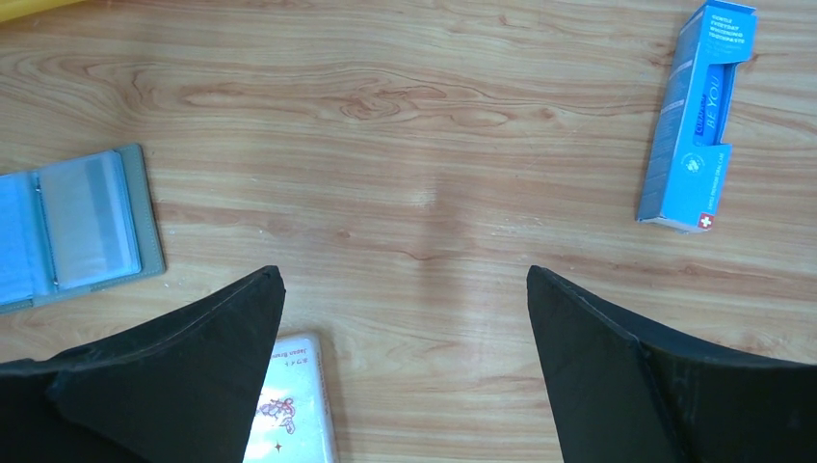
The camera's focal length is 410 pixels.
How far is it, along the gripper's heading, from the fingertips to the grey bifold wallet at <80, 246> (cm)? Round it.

10 centimetres.

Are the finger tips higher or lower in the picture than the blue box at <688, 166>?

Lower.

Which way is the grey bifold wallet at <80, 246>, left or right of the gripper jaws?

Left.

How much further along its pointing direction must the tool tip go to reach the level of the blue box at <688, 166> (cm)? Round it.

13 centimetres.

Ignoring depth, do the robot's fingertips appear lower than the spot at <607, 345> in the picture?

No.

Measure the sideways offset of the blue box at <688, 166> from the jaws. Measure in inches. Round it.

Right: 8 inches.

